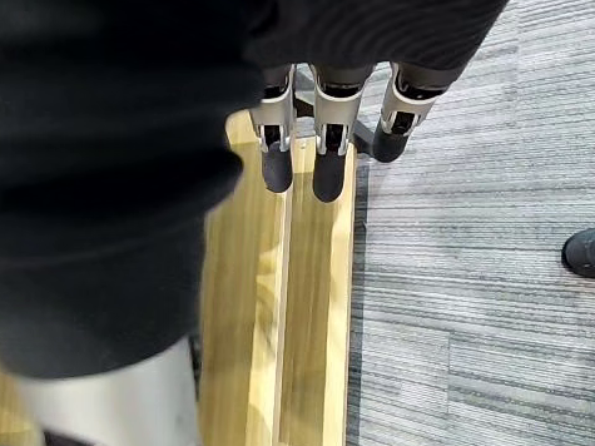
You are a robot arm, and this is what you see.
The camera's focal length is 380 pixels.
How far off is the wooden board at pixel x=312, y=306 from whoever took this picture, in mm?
About 558 mm.
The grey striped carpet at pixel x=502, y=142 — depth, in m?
About 0.529 m.
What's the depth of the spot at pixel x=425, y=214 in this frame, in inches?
About 22.9 in.
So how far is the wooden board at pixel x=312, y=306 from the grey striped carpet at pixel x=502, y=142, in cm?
About 36.4 cm.
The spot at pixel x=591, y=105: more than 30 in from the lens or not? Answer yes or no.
No.
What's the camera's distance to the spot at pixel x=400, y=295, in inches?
About 23.5 in.
